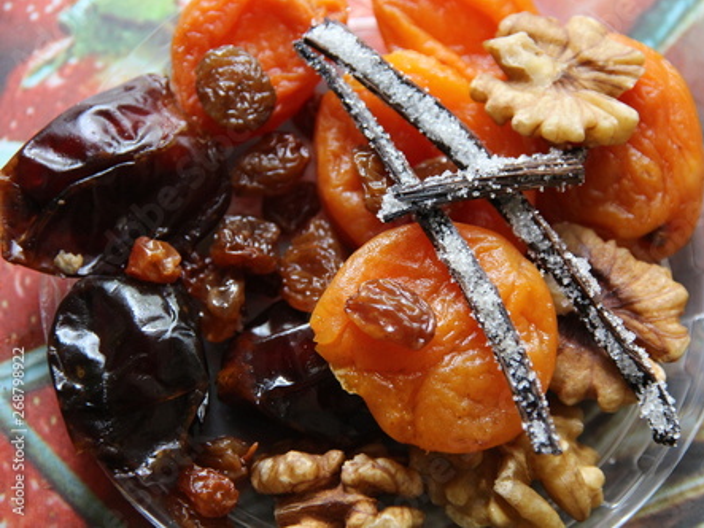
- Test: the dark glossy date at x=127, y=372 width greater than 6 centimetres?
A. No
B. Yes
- A
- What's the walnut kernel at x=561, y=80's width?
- 2.1 centimetres
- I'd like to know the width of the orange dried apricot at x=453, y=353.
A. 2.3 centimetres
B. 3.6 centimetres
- B
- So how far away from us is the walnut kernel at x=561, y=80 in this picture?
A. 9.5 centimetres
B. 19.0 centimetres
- B
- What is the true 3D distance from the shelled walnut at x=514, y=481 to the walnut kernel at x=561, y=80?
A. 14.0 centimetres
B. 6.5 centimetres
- B
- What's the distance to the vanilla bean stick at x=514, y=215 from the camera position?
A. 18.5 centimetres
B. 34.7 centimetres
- A
